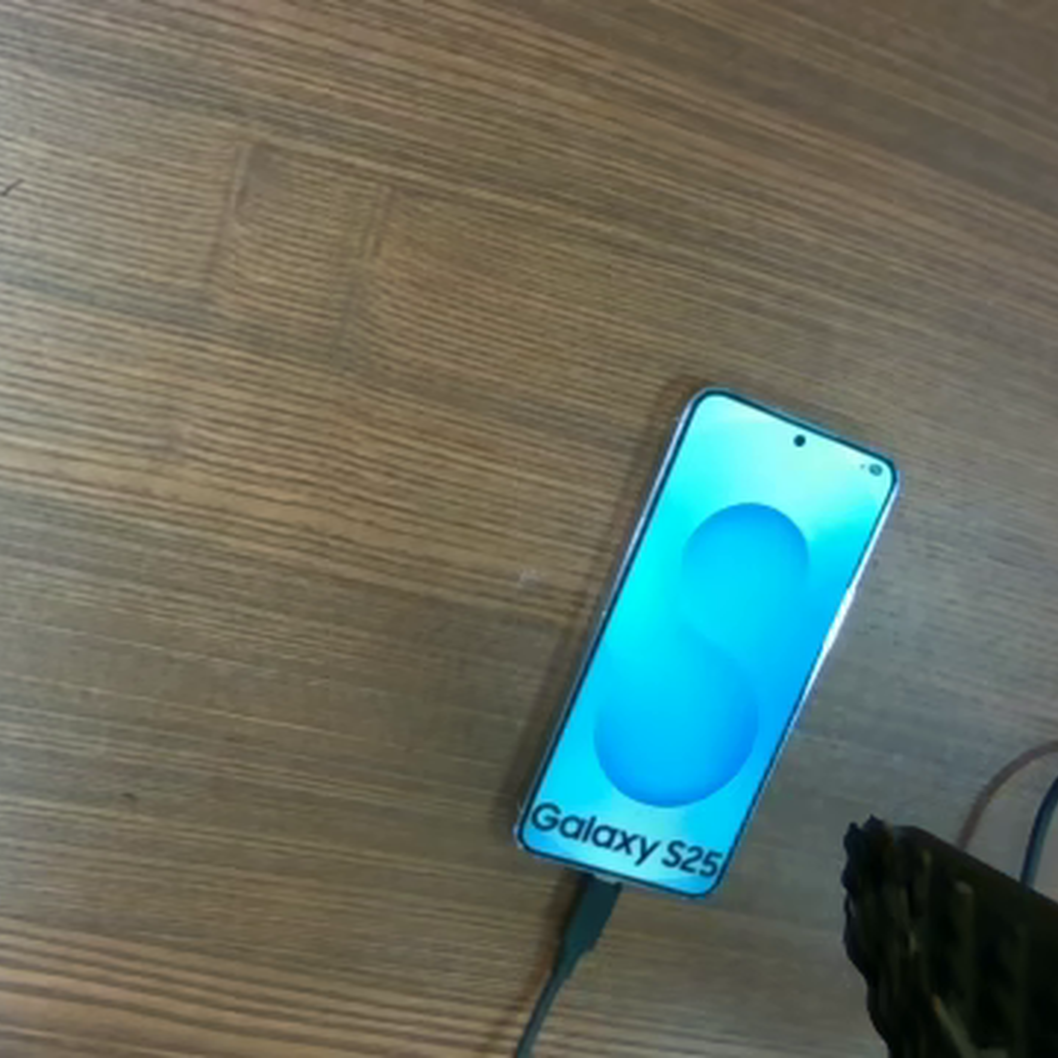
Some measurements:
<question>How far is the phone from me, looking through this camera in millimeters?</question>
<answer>The phone sits 273 mm from the camera.</answer>
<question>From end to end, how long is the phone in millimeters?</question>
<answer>A ruler laid along the phone would read about 144 mm.</answer>
